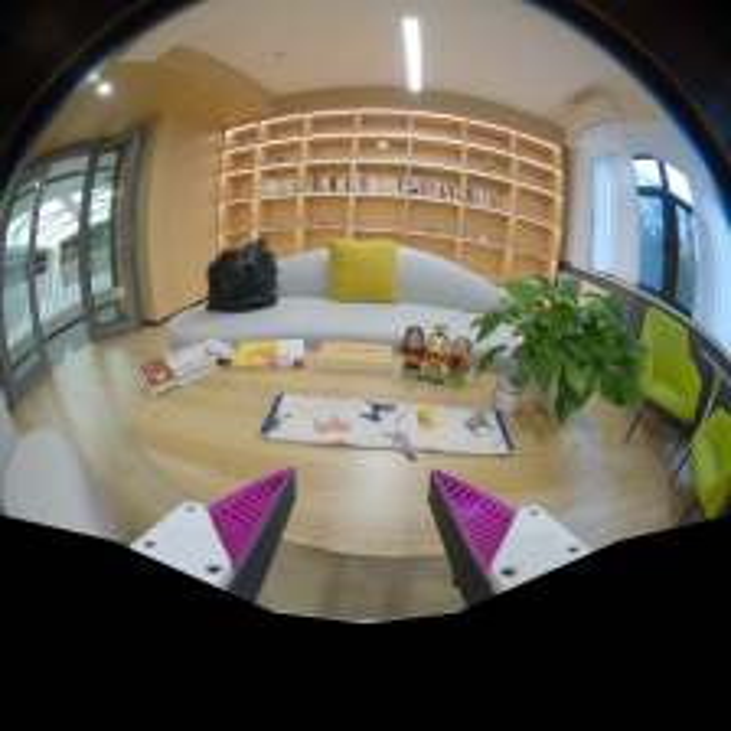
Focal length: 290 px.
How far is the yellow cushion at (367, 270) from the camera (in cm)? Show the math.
Physical span ~ 37.0 cm
Opposite edges: (331, 270), (396, 270)
Apparent span = 396 - 331 = 65 px
Depth = focal length * physical span / apparent span = 290 * 37.0 / 65 = 165.1 cm
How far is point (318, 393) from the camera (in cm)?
65.0
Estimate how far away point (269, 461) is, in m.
0.447
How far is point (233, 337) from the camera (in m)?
1.107
